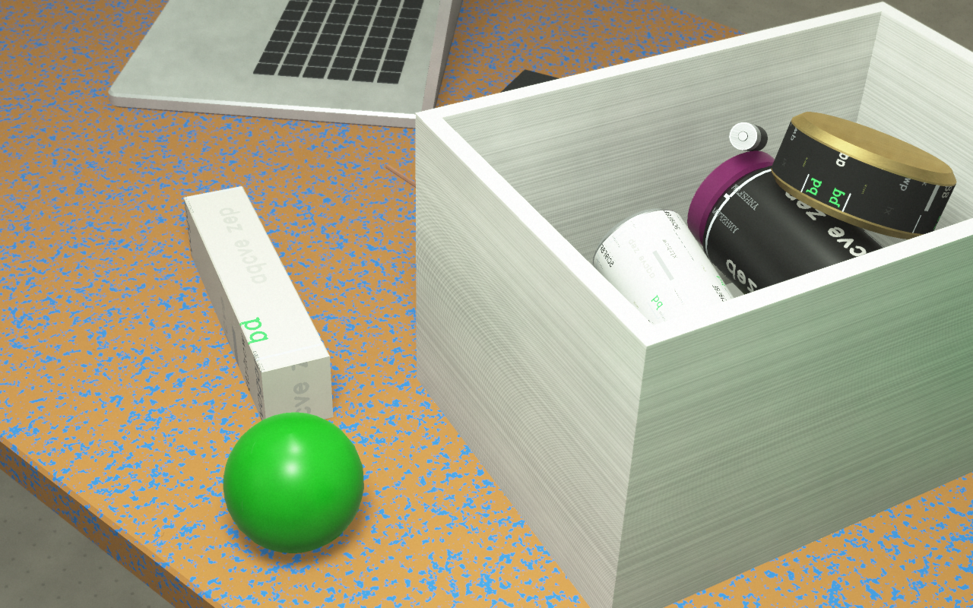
I'd like to know the distance between the box @ column 258, row 306 and the ball @ column 293, row 482.
A) 151 mm
B) 76 mm
A)
I'd like to know the distance between the battery @ column 748, row 137 and the can @ column 863, row 175.
A) 76 mm
B) 35 mm
C) 16 mm
D) 7 mm
A)
What width must the gripper clear to close on the ball?
A) 65 mm
B) 38 mm
A)
